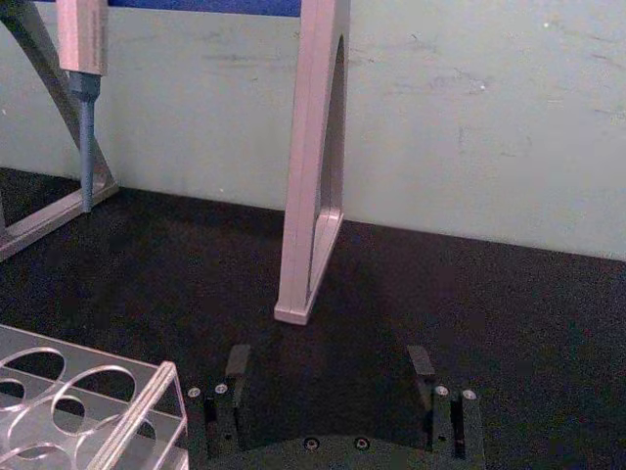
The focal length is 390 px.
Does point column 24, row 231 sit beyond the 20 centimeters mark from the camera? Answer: Yes
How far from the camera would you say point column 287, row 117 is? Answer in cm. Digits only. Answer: 40.2
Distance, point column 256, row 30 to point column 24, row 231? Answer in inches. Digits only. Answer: 11.4
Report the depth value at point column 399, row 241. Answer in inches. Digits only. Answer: 15.7
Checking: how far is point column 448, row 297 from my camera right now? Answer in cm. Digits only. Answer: 32.5
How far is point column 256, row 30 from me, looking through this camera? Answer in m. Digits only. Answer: 0.367
